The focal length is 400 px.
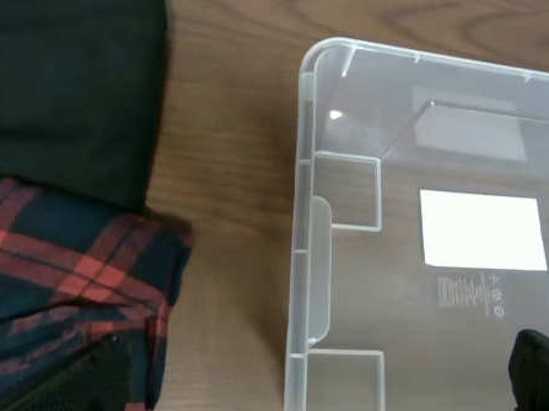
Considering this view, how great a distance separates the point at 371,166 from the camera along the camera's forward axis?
1.201ft

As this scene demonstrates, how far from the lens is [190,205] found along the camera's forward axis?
34.4 cm

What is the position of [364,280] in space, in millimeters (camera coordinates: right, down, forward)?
(77, 64, 334)

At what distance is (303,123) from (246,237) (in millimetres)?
141

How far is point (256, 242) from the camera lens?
1.113 feet

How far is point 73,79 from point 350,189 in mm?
238

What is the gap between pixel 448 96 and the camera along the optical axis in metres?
0.275

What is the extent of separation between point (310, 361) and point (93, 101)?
10.19 inches

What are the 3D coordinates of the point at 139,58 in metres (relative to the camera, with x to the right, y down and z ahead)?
(-0.109, -0.120, 0.336)

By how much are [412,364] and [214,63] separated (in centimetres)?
32.5

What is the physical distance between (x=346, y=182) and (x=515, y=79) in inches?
6.14

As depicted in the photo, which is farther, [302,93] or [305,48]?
[305,48]

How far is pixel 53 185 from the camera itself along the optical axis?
293 millimetres

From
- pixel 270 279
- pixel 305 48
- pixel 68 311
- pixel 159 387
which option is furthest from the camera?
pixel 305 48

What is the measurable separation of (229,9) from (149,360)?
1.095 feet

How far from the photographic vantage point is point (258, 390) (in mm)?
304

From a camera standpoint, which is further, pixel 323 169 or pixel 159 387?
pixel 323 169

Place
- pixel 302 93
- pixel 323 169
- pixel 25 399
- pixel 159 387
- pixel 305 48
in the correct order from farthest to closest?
pixel 305 48
pixel 323 169
pixel 159 387
pixel 302 93
pixel 25 399

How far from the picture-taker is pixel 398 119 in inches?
11.94

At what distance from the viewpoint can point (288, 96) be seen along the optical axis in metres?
0.386

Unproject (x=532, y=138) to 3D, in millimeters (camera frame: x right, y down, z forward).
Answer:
(217, -57, 315)

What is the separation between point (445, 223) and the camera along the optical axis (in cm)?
35.5

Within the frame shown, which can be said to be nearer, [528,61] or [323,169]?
[323,169]
